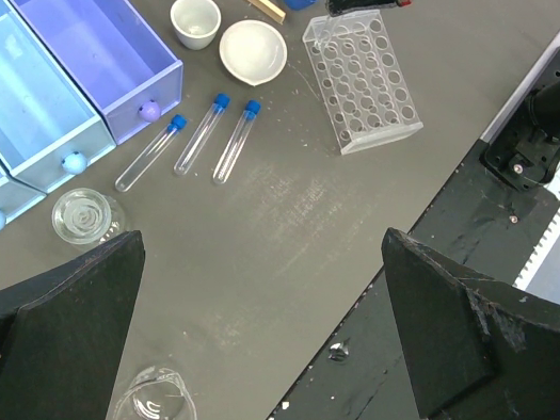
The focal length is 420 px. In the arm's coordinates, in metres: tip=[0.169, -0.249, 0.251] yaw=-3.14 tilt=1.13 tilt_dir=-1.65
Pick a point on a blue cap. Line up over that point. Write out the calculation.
Blue cap: pixel (178, 123)
Spot straight below the gripper: (220, 273)
Offset right in the picture ≈ -0.043 m
Offset up in the picture ≈ 0.135 m
Picture right, in the arm's axes = (cos(yaw), sin(yaw)) = (cos(-3.14), sin(-3.14)) = (-1.000, -0.002)
Picture up, in the arm's axes = (-sin(yaw), cos(yaw)) = (0.002, -1.000)
Move = offset right × picture right + offset up × picture up = -0.043 × (-1.000, -0.002) + 0.135 × (0.002, -1.000) = (0.043, -0.135) m
Target = tip + move = (0.169, -0.249) + (0.043, -0.135) = (0.212, -0.384) m
Length of the move = √(0.043² + (-0.135)²) = 0.142 m
Already lined up (within 0.02 m)? 0.142 ≥ 0.02, so no
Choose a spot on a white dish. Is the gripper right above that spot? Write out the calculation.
White dish: pixel (254, 53)
Spot straight below the gripper: (220, 273)
Offset right in the picture ≈ 0.026 m
Offset up in the picture ≈ 0.211 m
Picture right, in the arm's axes = (cos(yaw), sin(yaw)) = (cos(-3.14), sin(-3.14)) = (-1.000, -0.002)
Picture up, in the arm's axes = (-sin(yaw), cos(yaw)) = (0.002, -1.000)
Move = offset right × picture right + offset up × picture up = 0.026 × (-1.000, -0.002) + 0.211 × (0.002, -1.000) = (-0.026, -0.211) m
Target = tip + move = (0.169, -0.249) + (-0.026, -0.211) = (0.143, -0.460) m
Length of the move = √((-0.026)² + (-0.211)²) = 0.213 m
Lined up (within 0.02 m)? 0.213 ≥ 0.02, so no
